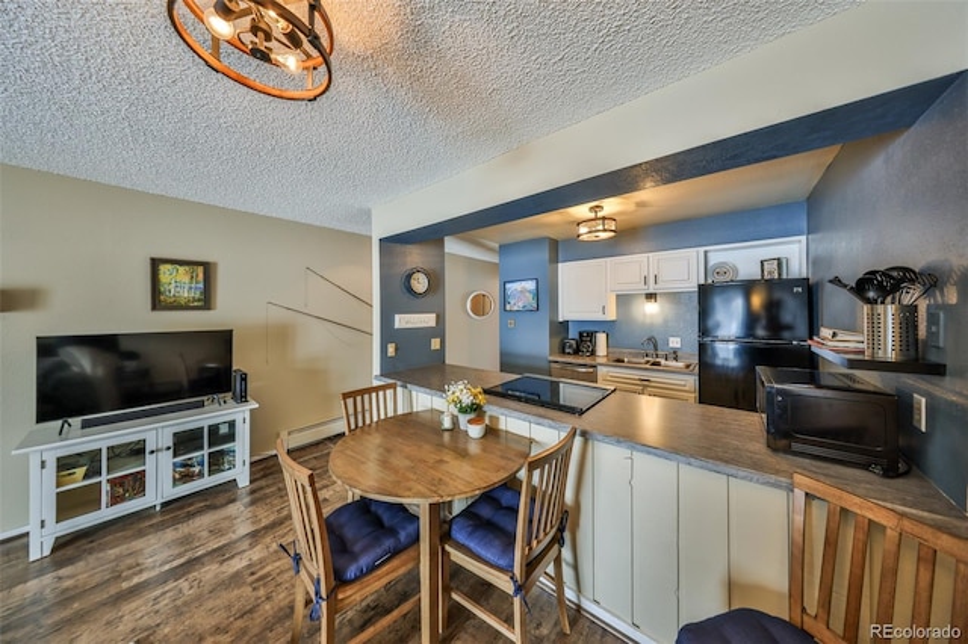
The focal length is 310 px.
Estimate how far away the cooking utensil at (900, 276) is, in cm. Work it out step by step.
Edge pixels: (882, 273), (919, 273)
Physical span ≈ 12.5 cm
Apparent span = 919 - 882 = 37 px
Depth = focal length × physical span / apparent span = 310 × 12.5 / 37 = 104.7 cm
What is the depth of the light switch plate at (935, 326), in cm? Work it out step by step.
Edge pixels: (938, 310), (937, 348)
Physical span ≈ 11.9 cm
Apparent span = √((938 - 937)² + (348 - 310)²) = 38 px
Depth = focal length × physical span / apparent span = 310 × 11.9 / 38 = 97.1 cm
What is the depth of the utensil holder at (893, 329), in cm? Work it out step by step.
Edge pixels: (862, 330), (918, 330)
Physical span ≈ 18.8 cm
Apparent span = 918 - 862 = 56 px
Depth = focal length × physical span / apparent span = 310 × 18.8 / 56 = 104.1 cm
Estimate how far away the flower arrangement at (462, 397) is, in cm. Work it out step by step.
Edge pixels: (444, 397), (485, 397)
Physical span ≈ 23.6 cm
Apparent span = 485 - 444 = 41 px
Depth = focal length × physical span / apparent span = 310 × 23.6 / 41 = 178.4 cm
